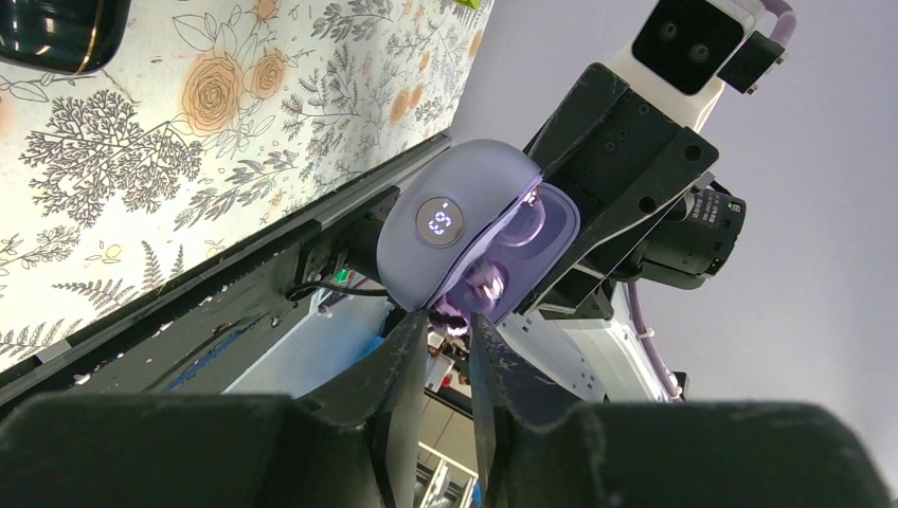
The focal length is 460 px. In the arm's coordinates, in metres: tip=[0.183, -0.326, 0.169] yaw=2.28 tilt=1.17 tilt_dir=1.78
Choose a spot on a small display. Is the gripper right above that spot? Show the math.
Small display: at (441, 222)
Where the gripper would land: (57, 124)
Gap right in the image: about 0.023 m
Gap up in the image: about 0.016 m, after correcting for the viewing angle (in raw pixels, the point is below the landing spot)
Image right, in the arm's axes = (cos(yaw), sin(yaw)) = (cos(2.28), sin(2.28)) = (-0.651, 0.759)
Image up, in the arm's axes = (-sin(yaw), cos(yaw)) = (-0.759, -0.651)
Move = gap right * image right + gap up * image up = 0.023 * (-0.651, 0.759) + 0.016 * (-0.759, -0.651) = (-0.027, 0.007) m
Target = tip + move = (0.183, -0.326) + (-0.027, 0.007) = (0.156, -0.319) m
Length of the move = sqrt((-0.027)^2 + 0.007^2) = 0.028 m
Lined up (within 0.02 m)? 0.028 >= 0.02, so no
